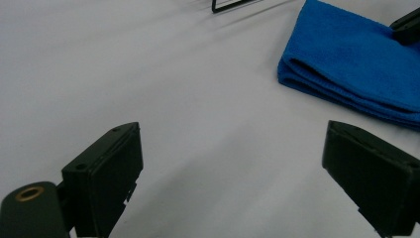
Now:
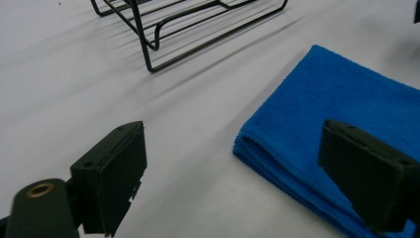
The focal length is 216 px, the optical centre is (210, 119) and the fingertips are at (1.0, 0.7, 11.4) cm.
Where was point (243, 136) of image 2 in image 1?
[289, 59]
